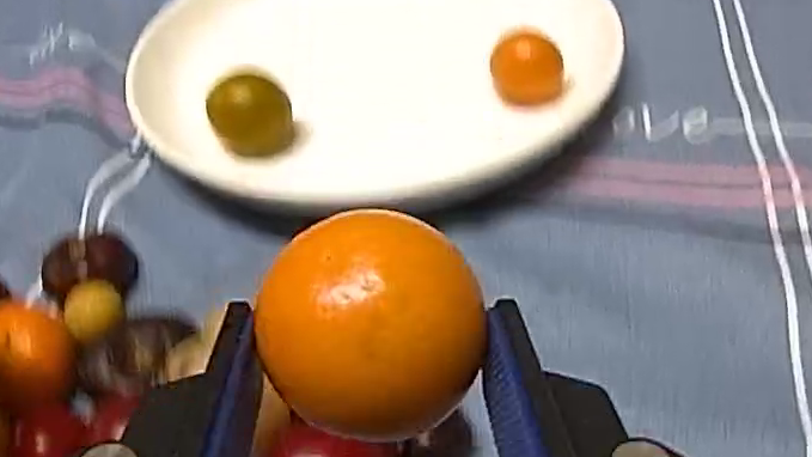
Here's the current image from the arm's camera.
Prompt: If this image were a map with north pointing down, which of the smooth orange fruit at (371,318) or the green fruit at (251,114) would lie further north?
Response: the smooth orange fruit

Prompt: If you convert top-origin pixel y to y-up coordinates using y' = height - y, which has the larger y', the green fruit at (251,114) or the round orange at (18,351)?
Response: the green fruit

Prompt: To drop the green fruit at (251,114) out of the shot soonest, which way should the camera pan, left or right?
Response: right

Prompt: Is it true or false that the smooth orange fruit at (371,318) lies on the side of the round orange at (18,351) opposite the left?
Response: true

Prompt: If the smooth orange fruit at (371,318) gets picked up only if it is not farther from the camera than the round orange at (18,351), does the smooth orange fruit at (371,318) get picked up?
Response: yes

Prompt: Which way would a fan aimed from the round orange at (18,351) at the smooth orange fruit at (371,318) push the air, left or right as seen by the camera?
Response: right

